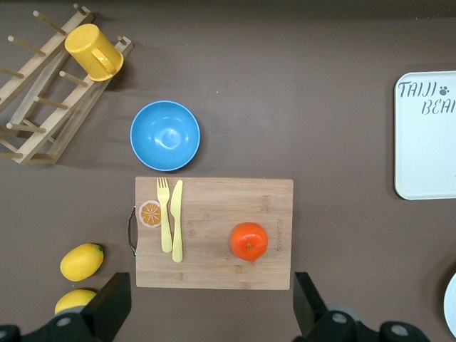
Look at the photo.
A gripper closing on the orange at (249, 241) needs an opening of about 7.3 cm.
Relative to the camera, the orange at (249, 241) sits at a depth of 52.3 cm.
